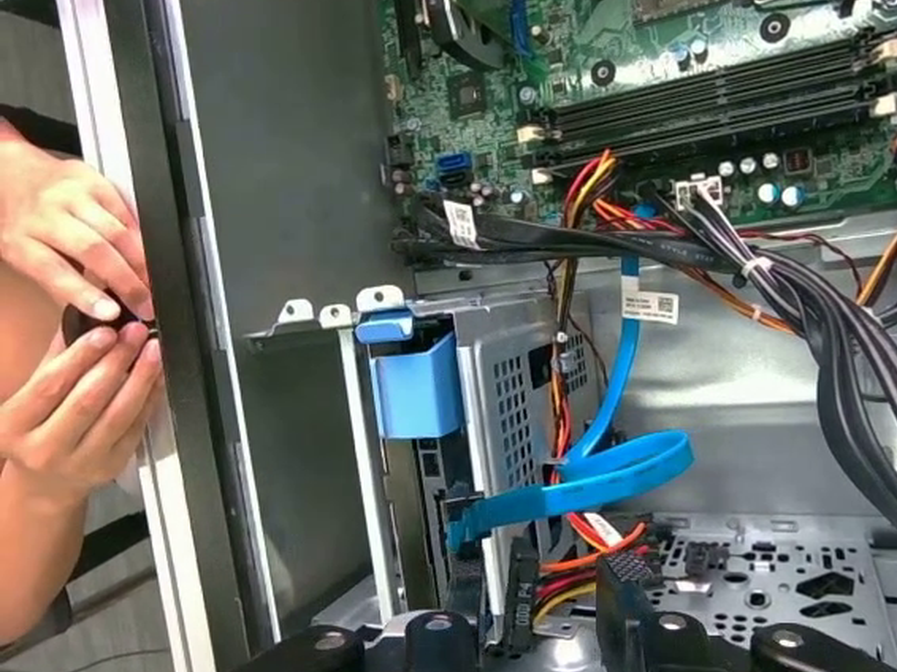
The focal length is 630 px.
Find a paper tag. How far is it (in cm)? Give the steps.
Position in the image: (460, 213)
Edges: (457, 204), (467, 246)
Size in the image = √((467 - 457)² + (246 - 204)²) = 43 px
True size ≈ 1.8 cm
Depth = focal length · true size / size in the image = 630 · 1.8 / 43 = 26.4 cm
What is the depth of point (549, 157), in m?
0.29
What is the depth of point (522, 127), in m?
0.30
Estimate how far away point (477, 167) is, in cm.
32.4
